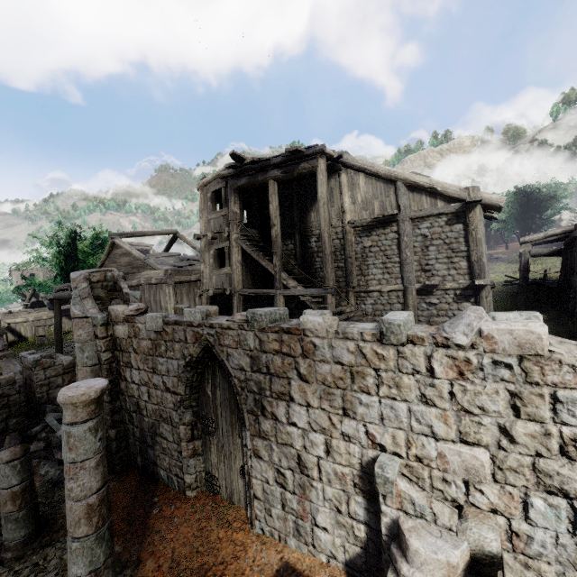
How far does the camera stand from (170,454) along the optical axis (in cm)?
709

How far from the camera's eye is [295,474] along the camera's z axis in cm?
514

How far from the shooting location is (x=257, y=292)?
42.2 ft

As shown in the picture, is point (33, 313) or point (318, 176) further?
point (33, 313)

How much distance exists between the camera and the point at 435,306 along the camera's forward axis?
11.3 meters

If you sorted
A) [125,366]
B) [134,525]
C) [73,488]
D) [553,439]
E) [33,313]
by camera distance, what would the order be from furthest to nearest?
[33,313] > [125,366] > [134,525] > [73,488] > [553,439]

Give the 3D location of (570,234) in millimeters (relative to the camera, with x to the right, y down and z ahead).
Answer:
(15503, -2952, 15875)

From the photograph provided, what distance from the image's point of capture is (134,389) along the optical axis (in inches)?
306

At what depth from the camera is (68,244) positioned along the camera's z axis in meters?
27.1

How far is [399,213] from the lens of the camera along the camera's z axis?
11.8 m

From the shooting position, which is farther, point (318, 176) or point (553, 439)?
point (318, 176)

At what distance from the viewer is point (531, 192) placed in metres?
36.5

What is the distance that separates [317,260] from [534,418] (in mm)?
10920

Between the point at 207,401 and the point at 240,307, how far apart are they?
706 cm

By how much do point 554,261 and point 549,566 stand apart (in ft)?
121

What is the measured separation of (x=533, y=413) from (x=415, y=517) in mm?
2012

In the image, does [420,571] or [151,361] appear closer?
[420,571]

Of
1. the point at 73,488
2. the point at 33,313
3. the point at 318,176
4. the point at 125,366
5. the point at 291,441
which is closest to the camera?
the point at 73,488

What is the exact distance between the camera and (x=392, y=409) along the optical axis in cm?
423

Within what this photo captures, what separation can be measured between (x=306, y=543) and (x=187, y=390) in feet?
12.3

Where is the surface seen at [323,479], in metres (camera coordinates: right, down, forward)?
(0.59, 3.21, 4.86)

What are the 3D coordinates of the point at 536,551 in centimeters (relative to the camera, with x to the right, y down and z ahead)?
(293, 310, 340)

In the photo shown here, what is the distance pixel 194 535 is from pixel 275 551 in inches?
69.0
